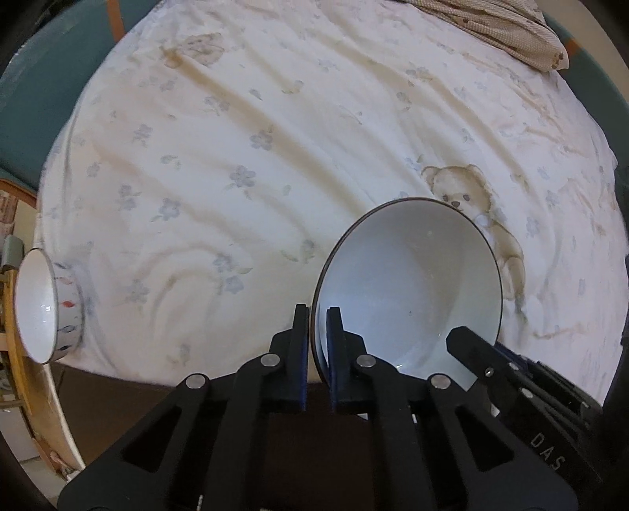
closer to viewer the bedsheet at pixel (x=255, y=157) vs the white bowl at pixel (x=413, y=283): The white bowl
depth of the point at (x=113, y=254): 6.5 in
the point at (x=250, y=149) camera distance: 7.6 in
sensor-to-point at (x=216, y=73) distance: 8.0 in
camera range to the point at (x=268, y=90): 7.9 in
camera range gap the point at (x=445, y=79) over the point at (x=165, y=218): 1.2 in
